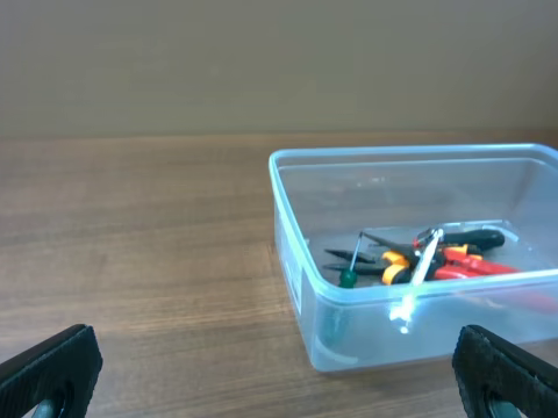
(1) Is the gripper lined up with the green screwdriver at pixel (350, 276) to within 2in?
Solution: Nope
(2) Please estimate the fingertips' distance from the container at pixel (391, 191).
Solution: Close to 32.7cm.
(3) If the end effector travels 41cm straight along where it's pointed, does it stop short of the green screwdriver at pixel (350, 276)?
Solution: Nope
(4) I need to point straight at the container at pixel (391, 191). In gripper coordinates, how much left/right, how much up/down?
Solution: Shift 11.6cm right and 8.4cm down.
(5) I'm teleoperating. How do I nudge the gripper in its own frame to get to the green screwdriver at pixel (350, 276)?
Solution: Move 6.3cm right, 12.8cm down and 20.4cm forward.
